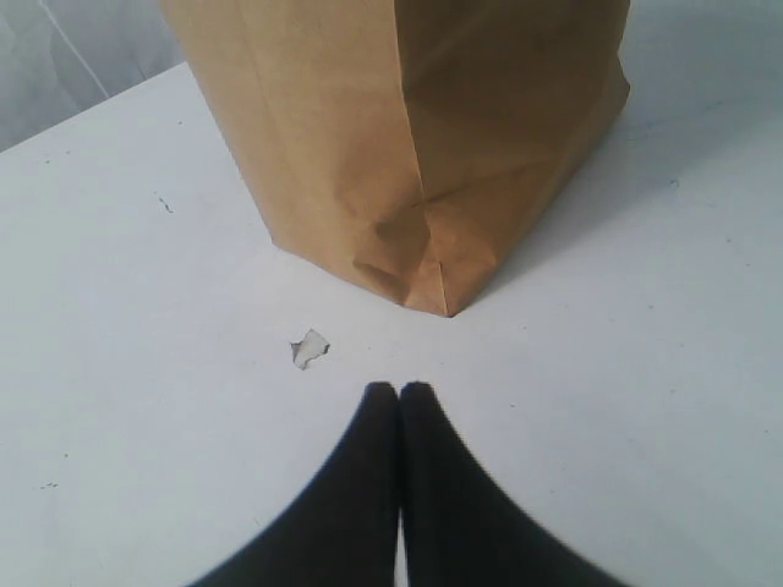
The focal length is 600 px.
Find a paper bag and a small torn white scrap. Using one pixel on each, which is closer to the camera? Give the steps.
Paper bag: at (404, 133), depth: about 22.7 cm
Small torn white scrap: at (313, 345), depth: about 32.2 cm
Depths: 22.7 < 32.2
Answer: paper bag
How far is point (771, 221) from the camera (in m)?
0.30
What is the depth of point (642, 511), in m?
0.22
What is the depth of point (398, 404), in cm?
10.6
